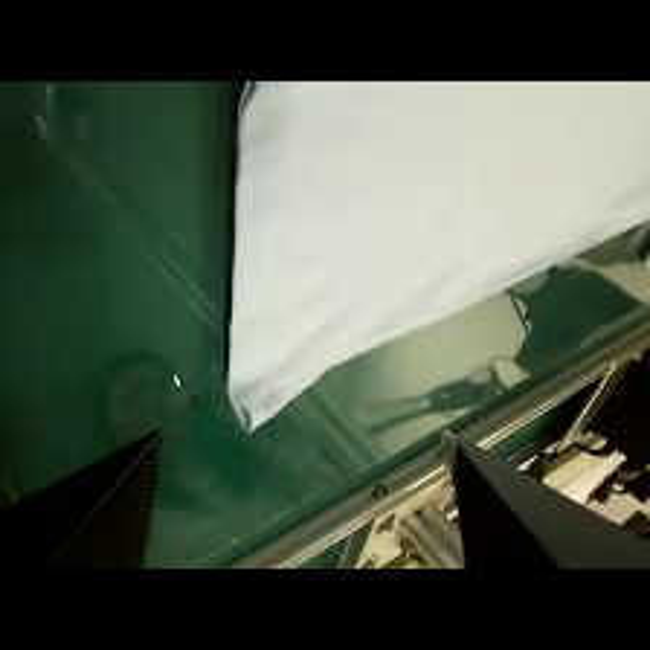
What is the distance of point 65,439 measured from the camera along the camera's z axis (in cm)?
27.0

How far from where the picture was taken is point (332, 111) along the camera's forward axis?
241 mm

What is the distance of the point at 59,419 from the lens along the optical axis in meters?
0.260

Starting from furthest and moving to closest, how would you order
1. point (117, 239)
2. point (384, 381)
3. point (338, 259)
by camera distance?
1. point (384, 381)
2. point (338, 259)
3. point (117, 239)

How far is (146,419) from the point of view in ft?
0.962

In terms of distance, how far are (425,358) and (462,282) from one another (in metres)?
0.059

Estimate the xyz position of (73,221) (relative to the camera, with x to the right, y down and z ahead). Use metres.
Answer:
(-0.067, -0.034, 0.205)

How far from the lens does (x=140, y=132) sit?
19.9 cm

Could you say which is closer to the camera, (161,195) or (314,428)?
(161,195)

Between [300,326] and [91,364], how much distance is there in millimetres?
100

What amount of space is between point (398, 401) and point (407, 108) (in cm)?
22.7

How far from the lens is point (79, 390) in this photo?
0.839ft

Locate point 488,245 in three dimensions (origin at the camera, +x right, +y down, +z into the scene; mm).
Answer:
(101, -50, 380)

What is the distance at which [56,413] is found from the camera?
0.257 metres

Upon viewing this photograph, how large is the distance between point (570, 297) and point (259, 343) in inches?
12.21

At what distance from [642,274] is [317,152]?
1.475ft

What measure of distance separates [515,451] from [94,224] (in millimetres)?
632

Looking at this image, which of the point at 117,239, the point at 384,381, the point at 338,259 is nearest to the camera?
the point at 117,239

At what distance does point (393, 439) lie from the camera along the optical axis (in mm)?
492

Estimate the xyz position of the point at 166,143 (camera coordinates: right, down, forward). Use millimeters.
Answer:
(-40, -57, 207)

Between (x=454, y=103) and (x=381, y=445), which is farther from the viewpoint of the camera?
(x=381, y=445)

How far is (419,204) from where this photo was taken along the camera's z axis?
1.025ft

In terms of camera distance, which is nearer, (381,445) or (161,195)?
(161,195)
